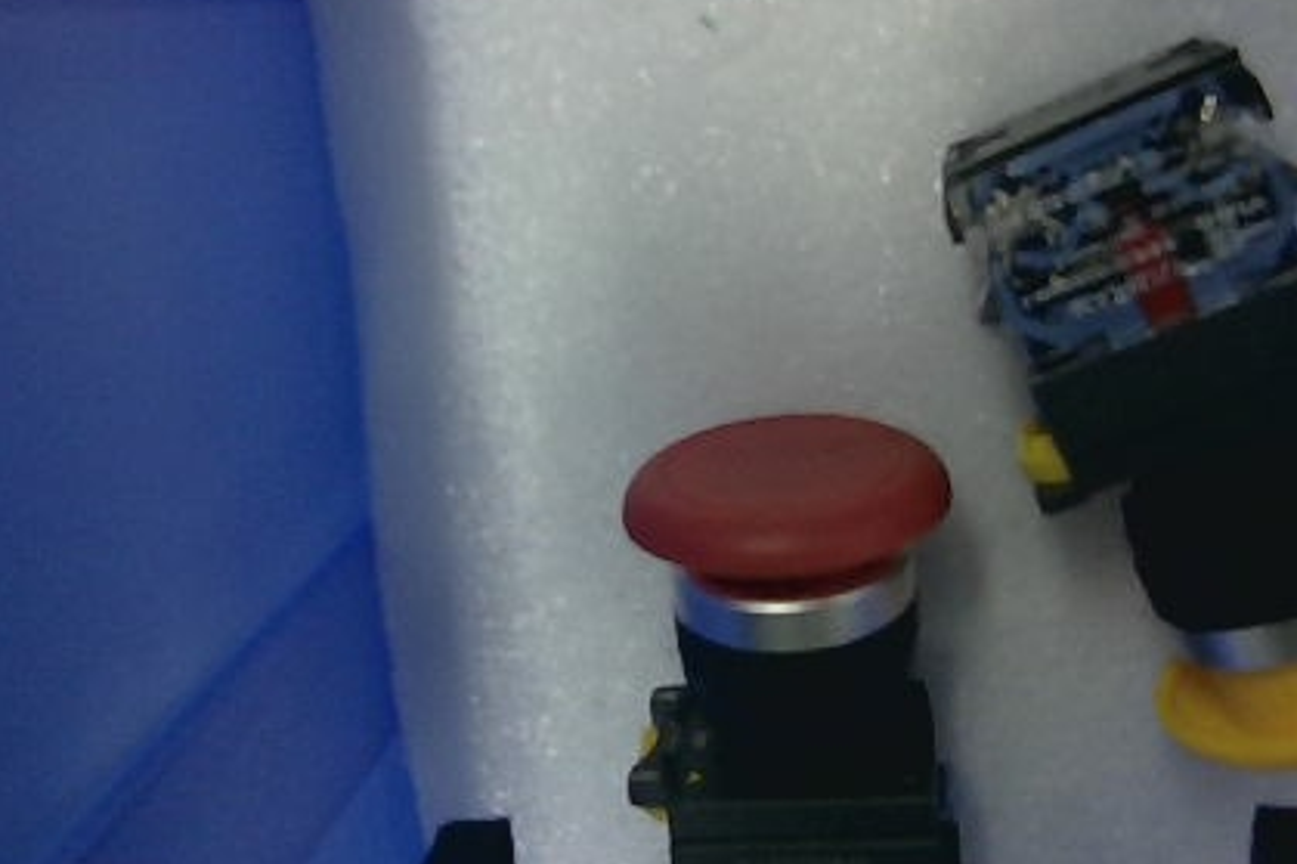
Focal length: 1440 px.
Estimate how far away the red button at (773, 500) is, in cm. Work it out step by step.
Real size: about 4.2 cm
Opposite edges: (626, 500), (948, 500)
Apparent size = 948 - 626 = 322 px
Depth = focal length * real size / apparent size = 1440 * 4.2 / 322 = 18.8 cm
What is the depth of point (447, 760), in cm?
22.8
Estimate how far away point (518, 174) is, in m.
0.205
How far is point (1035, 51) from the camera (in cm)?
19.6
